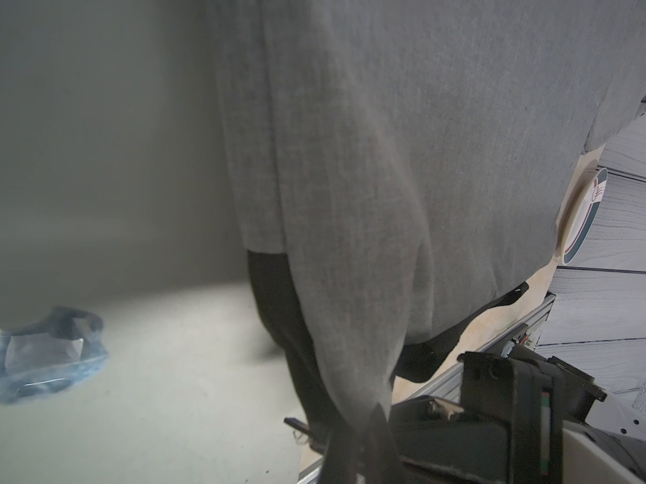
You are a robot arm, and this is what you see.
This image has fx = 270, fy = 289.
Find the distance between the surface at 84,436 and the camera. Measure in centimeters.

11.0 cm or so.

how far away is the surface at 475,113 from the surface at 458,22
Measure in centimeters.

It comes to 3.6 cm.

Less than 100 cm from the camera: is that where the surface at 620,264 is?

yep

